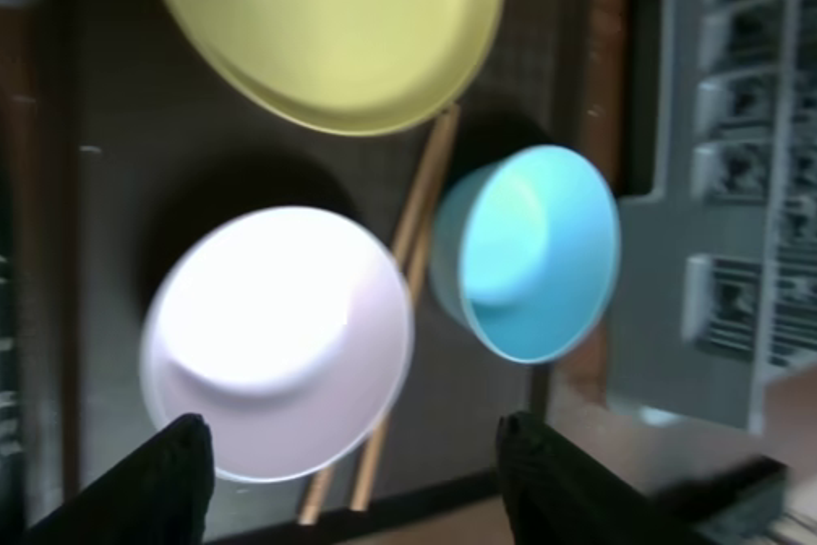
[request] What vertical offset, in the gripper frame, lies between the yellow plate at pixel <349, 41> and the gripper's approach axis?
[reply] up: 5.1 cm
[request] How far is the yellow plate at pixel <349, 41> in front of your fingers, counting only the direction they point?
[reply] 21.9 cm
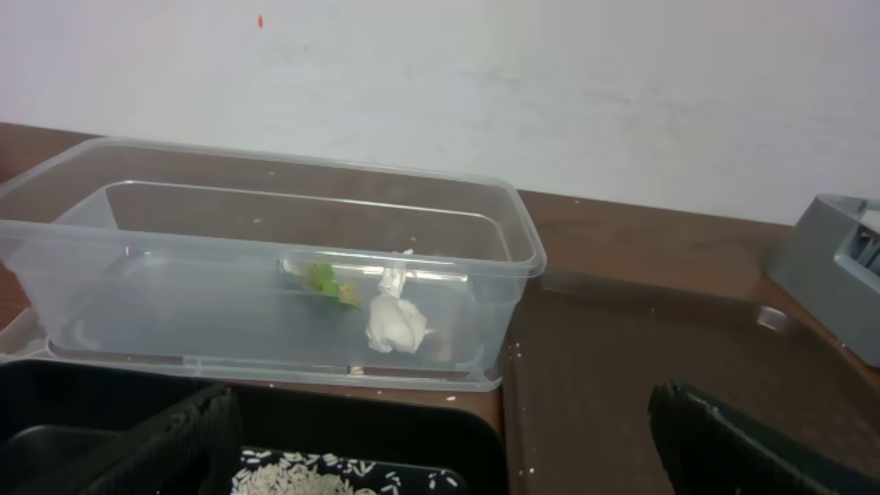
[request] How far is the black tray at pixel <72, 403> in front of your fingers, counting only the direction they point?
[reply] 10.8 cm
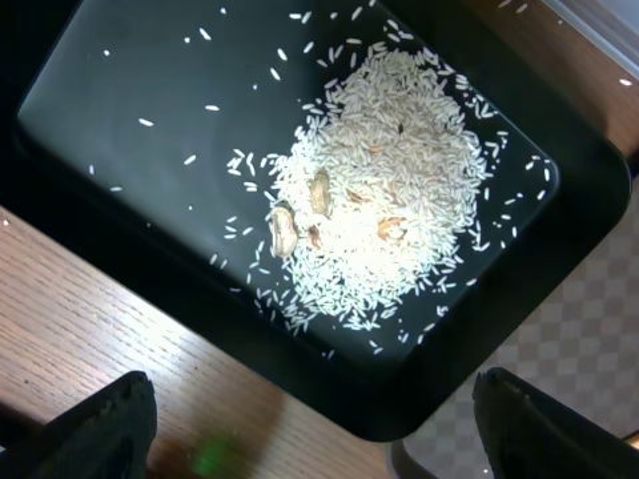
[request] How far is the black tray at pixel <23, 128> in front of your fingers, counting only the direction they point?
[reply] 14.8 cm
